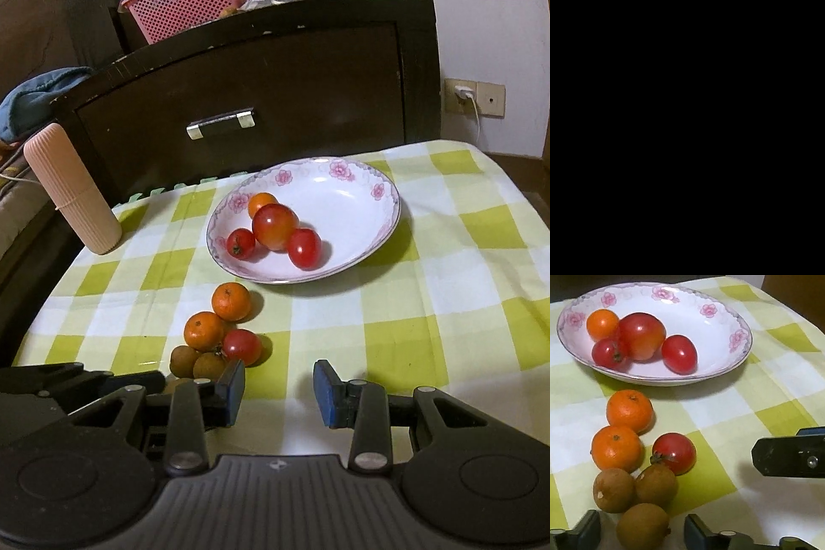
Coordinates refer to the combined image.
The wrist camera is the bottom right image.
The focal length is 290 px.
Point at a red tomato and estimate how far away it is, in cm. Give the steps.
Pixel: (674, 452)
Edges: (654, 442), (695, 463)
Size in the image = sqrt((695 - 654)**2 + (463 - 442)**2) = 46 px
Actual size ~ 3.0 cm
Depth = focal length * actual size / size in the image = 290 * 3.0 / 46 = 18.9 cm
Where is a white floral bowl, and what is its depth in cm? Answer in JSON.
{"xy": [722, 308], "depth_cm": 28.0}
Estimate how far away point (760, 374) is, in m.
0.266
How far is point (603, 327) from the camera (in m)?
0.243
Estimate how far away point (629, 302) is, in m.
0.300
